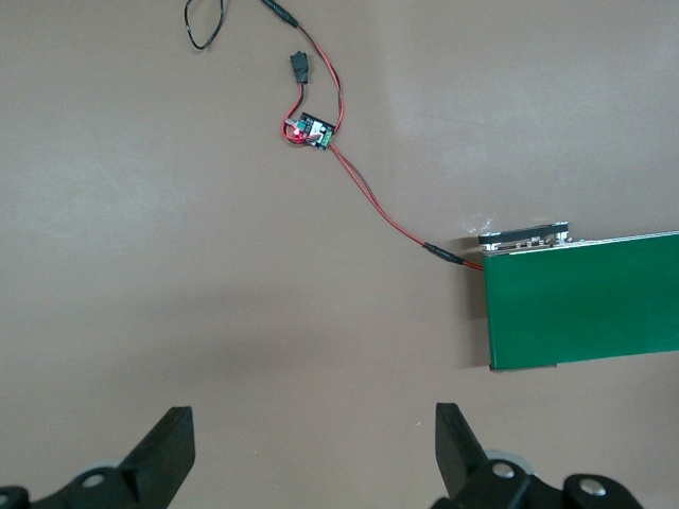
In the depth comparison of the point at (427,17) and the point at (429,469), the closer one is the point at (427,17).
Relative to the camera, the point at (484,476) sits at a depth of 10.3 centimetres.
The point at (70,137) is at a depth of 56.9 centimetres.
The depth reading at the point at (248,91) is 55.4 centimetres.
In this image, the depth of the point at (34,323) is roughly 60.8 centimetres.
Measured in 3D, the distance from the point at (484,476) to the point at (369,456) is 57.3 centimetres.
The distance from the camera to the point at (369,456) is 62.1 centimetres.
